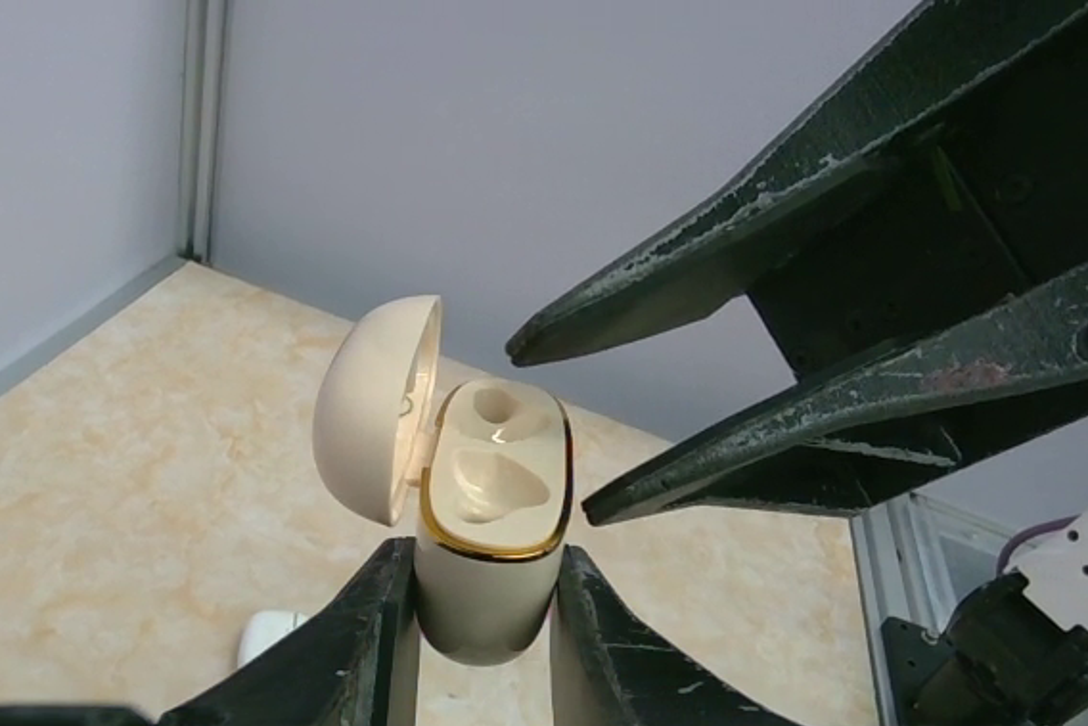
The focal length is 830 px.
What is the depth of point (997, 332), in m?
0.126
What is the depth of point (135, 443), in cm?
62.8
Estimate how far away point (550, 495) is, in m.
0.124
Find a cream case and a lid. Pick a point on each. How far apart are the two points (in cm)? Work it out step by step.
Cream case: at (481, 451), depth ≈ 12.8 cm
Lid: at (380, 374), depth ≈ 11.9 cm
Offset in the image plane ≈ 1.8 cm
Depth offset = 12.8 − 11.9 = 0.9 cm
Distance = √(offset in the image plane² + depth offset²) = √(1.8² + 0.9²) = 2.0 cm
